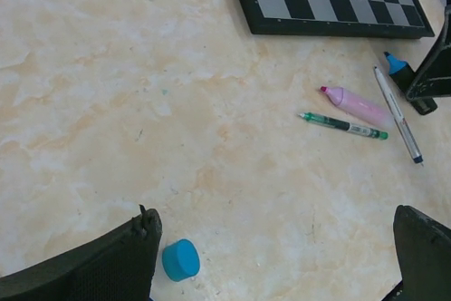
left or right from the jaws to the green pen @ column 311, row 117: right
the blue cap @ column 178, row 255 or the pink highlighter closer to end-of-arm tool: blue cap
jaw tips to the green pen forward along the gripper's axis (centimetres): 22
